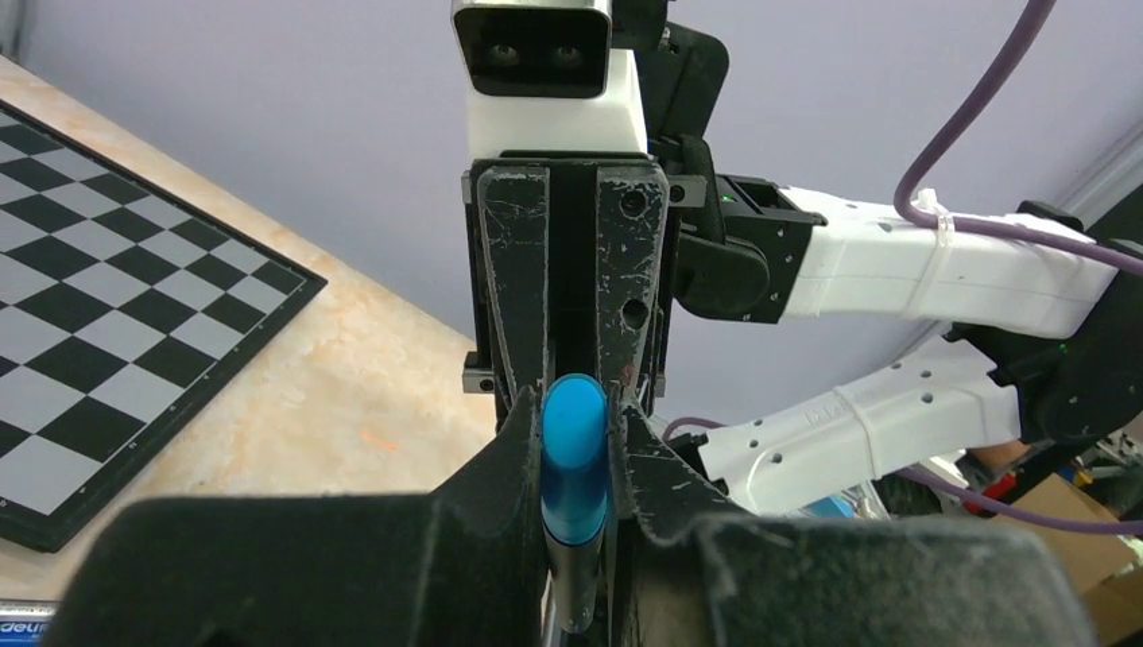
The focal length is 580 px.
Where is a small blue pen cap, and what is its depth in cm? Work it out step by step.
Position in the image: (573, 418)
Edges: (574, 374), (574, 545)
Apparent span = 545 - 374 = 171 px
Actual span ≈ 3.7 cm
Distance from the camera = focal length * actual span / apparent span = 580 * 3.7 / 171 = 12.5 cm
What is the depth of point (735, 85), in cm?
58.7
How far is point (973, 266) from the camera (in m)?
0.30
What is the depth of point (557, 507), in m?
0.12
